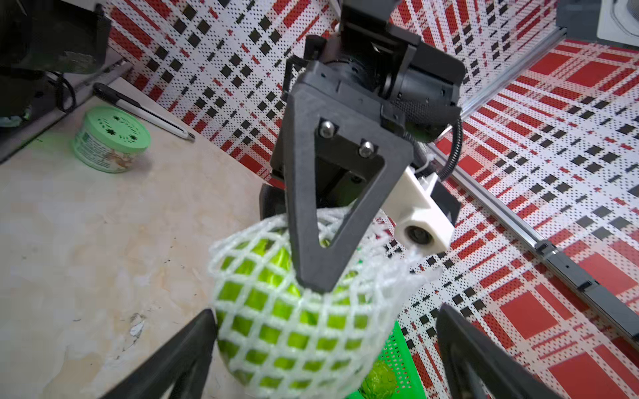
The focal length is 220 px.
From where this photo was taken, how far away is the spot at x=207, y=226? 38.1cm.
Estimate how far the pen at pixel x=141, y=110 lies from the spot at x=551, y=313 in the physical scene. 88.3cm.
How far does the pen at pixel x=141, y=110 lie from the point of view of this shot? 40.1cm.
